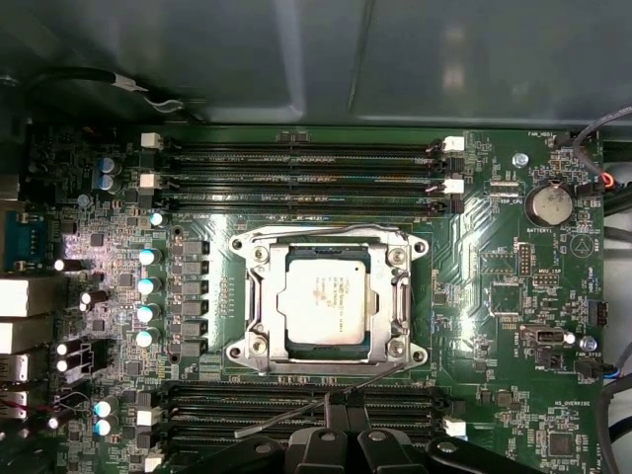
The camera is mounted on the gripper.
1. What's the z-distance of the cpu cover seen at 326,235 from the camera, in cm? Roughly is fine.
20 cm
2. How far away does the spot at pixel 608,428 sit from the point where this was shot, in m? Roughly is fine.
0.19 m
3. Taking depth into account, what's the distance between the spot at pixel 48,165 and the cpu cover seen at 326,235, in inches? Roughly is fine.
6 in
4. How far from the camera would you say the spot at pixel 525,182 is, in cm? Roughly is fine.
20 cm
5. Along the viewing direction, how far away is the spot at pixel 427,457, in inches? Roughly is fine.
4 in
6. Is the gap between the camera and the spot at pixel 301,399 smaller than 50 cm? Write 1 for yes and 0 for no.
1
